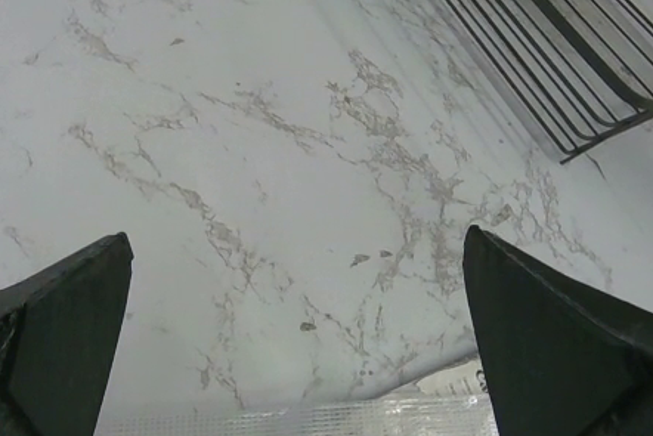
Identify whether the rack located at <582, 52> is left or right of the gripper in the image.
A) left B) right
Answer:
B
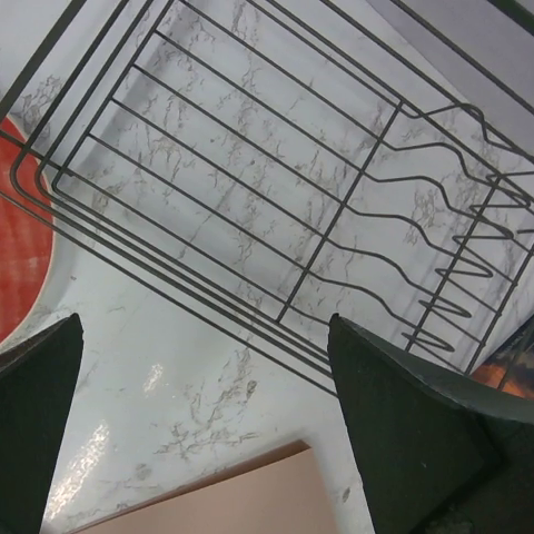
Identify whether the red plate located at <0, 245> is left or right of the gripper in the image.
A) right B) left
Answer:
B
